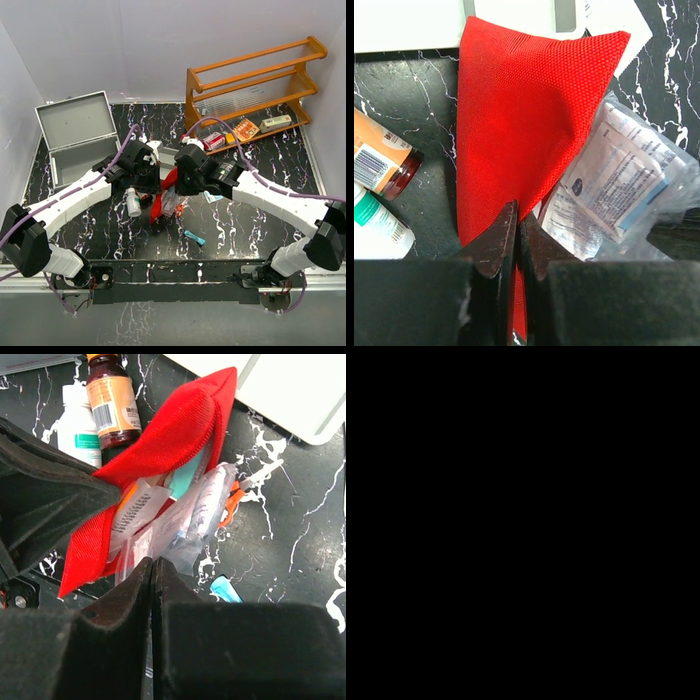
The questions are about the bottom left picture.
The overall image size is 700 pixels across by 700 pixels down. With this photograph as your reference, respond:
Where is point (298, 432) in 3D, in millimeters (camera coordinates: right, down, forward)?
(100, -75, 225)

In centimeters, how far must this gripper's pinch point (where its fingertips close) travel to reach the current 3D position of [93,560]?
6.9

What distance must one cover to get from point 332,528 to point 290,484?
0.189 ft

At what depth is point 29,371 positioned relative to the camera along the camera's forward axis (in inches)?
12.76

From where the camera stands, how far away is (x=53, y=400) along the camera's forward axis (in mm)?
323

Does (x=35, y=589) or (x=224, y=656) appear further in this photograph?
(x=35, y=589)

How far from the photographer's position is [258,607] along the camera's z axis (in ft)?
0.111

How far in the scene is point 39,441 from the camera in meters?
0.144

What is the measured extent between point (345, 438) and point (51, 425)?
1.012 feet

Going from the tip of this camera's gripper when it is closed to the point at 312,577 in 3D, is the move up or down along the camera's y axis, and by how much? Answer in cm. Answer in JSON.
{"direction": "down", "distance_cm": 3.2}

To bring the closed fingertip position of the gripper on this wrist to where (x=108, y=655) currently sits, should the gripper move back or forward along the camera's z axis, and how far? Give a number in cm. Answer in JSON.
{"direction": "back", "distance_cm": 9.7}

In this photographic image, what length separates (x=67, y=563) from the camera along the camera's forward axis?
206 mm

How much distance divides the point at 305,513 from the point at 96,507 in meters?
0.197

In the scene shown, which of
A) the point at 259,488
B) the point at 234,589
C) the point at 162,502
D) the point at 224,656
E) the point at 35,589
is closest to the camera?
the point at 224,656

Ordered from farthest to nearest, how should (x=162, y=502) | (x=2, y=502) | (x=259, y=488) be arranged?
1. (x=259, y=488)
2. (x=162, y=502)
3. (x=2, y=502)

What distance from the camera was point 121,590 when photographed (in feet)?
0.310

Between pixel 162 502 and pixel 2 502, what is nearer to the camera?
pixel 2 502

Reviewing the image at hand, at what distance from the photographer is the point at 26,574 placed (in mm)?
407

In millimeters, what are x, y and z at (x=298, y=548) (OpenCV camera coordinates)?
(123, 21, 279)

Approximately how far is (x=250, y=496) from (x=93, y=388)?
18.1cm

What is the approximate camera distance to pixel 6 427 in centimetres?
12.3

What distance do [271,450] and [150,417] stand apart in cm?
12.6

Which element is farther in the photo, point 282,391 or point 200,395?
point 282,391

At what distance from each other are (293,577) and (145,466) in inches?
8.22

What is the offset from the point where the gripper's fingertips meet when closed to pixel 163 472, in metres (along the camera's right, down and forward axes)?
(0.005, -0.049, 0.012)

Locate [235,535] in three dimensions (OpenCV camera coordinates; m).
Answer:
(0.065, 0.009, 0.296)

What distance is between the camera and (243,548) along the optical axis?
297 millimetres
